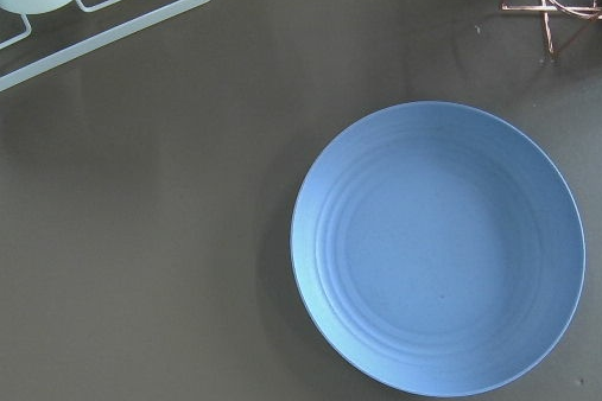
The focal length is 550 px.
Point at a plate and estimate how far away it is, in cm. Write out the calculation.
Pixel: (441, 248)
Edges: (290, 249), (585, 249)
Size in the image = 585 - 290 = 295 px
True size ≈ 22.8 cm
Distance = focal length × true size / size in the image = 550 × 22.8 / 295 = 42.5 cm
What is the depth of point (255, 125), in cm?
44.2
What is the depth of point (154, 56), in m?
0.442
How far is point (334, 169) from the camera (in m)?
0.424
